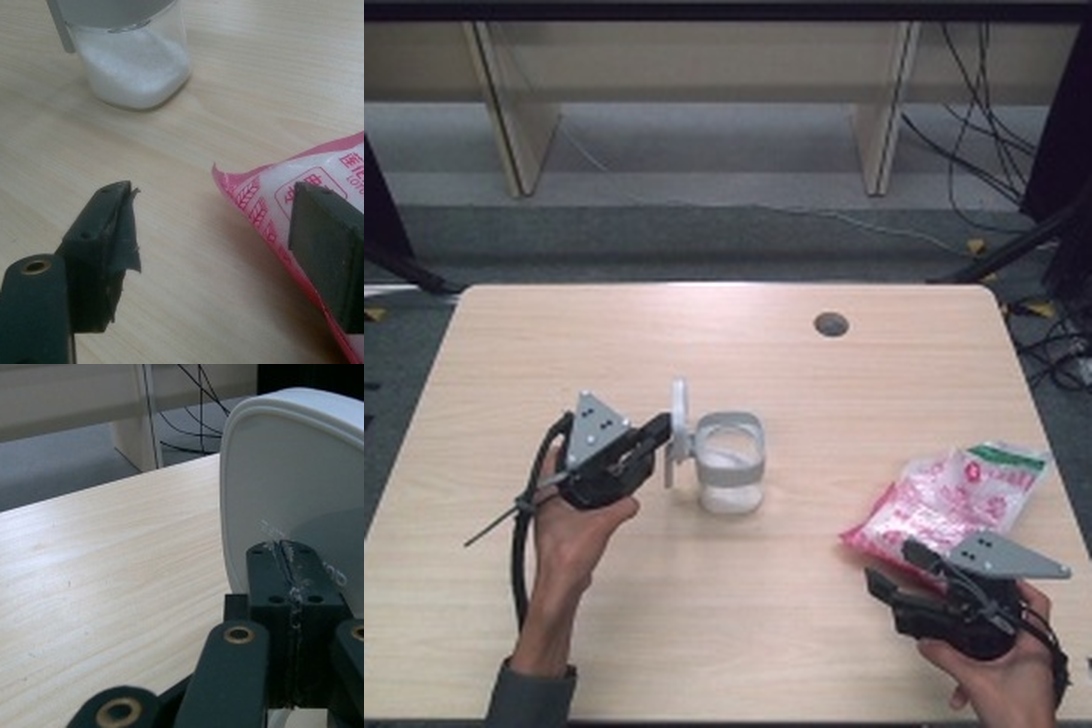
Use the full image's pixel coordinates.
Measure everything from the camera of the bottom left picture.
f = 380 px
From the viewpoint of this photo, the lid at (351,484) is 8.2 centimeters away.
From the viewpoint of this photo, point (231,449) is 12.7 centimeters away.
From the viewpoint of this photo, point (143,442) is 170.0 centimeters away.
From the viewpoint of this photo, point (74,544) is 36.1 centimeters away.
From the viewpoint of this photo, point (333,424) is 7.9 centimeters away.
